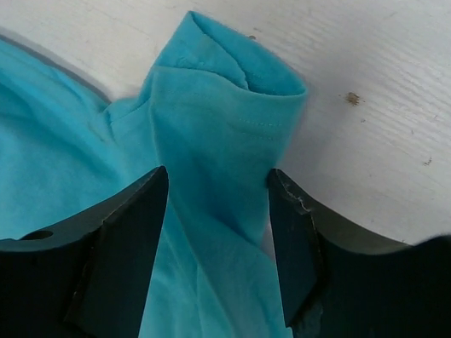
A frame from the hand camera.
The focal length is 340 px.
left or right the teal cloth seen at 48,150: left
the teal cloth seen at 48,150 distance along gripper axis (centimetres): 3.1
